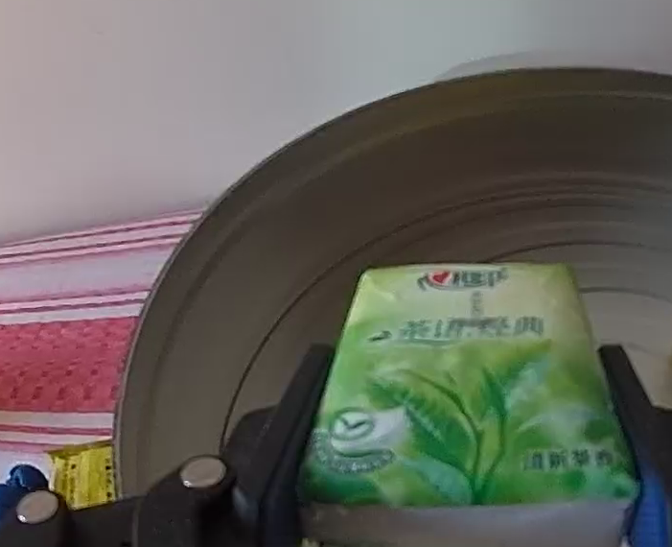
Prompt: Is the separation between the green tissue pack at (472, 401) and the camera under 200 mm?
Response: yes

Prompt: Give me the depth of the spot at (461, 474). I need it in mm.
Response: 89 mm

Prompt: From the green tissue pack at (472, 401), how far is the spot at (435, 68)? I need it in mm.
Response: 209 mm

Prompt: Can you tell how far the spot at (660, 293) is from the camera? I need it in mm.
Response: 199 mm

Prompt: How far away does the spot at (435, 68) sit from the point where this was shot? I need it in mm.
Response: 268 mm

